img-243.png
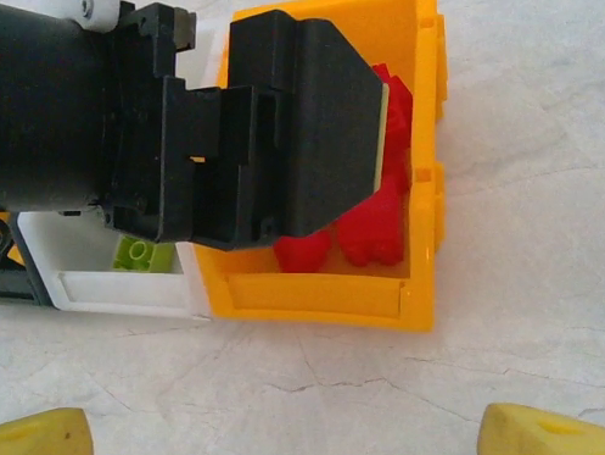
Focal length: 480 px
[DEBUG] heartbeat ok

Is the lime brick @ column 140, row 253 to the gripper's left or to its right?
left
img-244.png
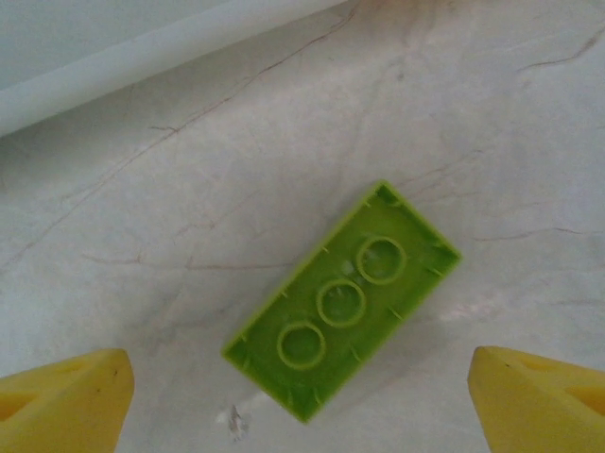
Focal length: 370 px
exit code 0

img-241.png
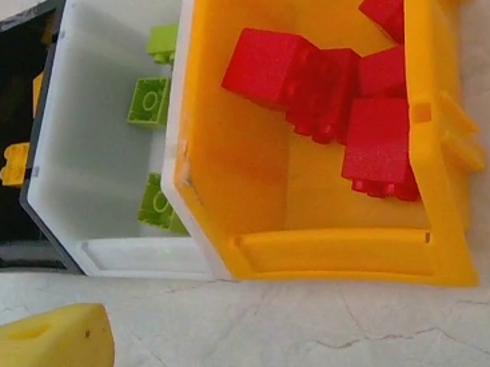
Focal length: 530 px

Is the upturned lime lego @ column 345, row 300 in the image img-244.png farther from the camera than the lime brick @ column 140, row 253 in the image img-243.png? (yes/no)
No.
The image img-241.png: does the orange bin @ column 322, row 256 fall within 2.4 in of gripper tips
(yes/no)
No.
